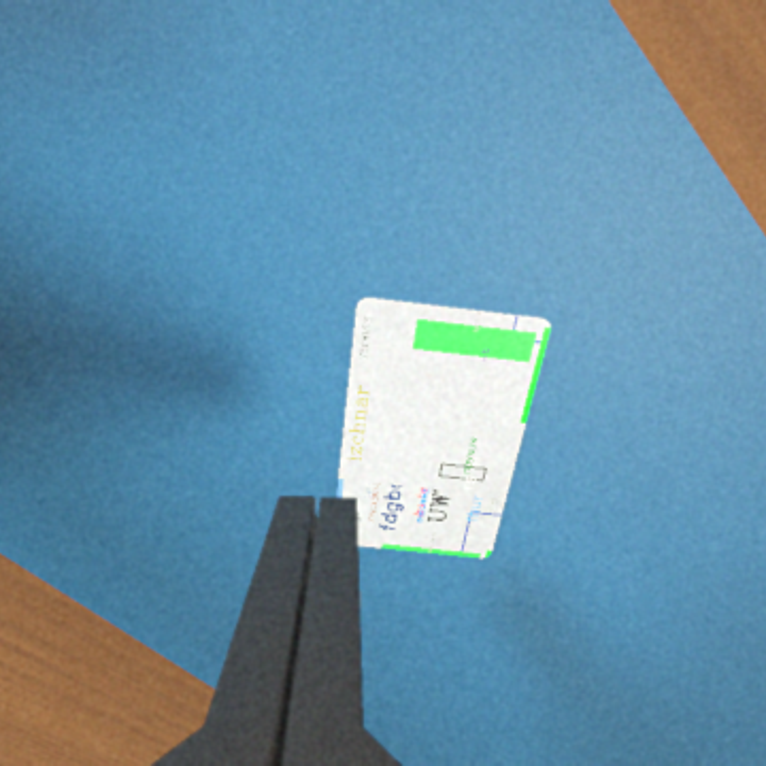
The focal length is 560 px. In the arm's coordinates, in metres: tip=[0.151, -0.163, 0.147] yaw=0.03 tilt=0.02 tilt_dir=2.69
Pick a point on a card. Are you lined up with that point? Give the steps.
Card: at (435, 422)
Where the gripper would land: (342, 397)
Offset right in the image: about 0.027 m
Offset up in the image: about -0.008 m
Image right, in the arm's axes = (cos(yaw), sin(yaw)) = (cos(0.03), sin(0.03)) = (1.000, 0.030)
Image up, in the arm's axes = (-sin(yaw), cos(yaw)) = (-0.030, 1.000)
Move = offset right * image right + offset up * image up = 0.027 * (1.000, 0.030) + (-0.008) * (-0.030, 1.000) = (0.027, -0.007) m
Goal = tip + move = (0.151, -0.163) + (0.027, -0.007) = (0.178, -0.170) m
Distance to move = sqrt(0.027^2 + (-0.007)^2) = 0.028 m
Lined up (within 0.02 m)? 0.028 >= 0.02, so no
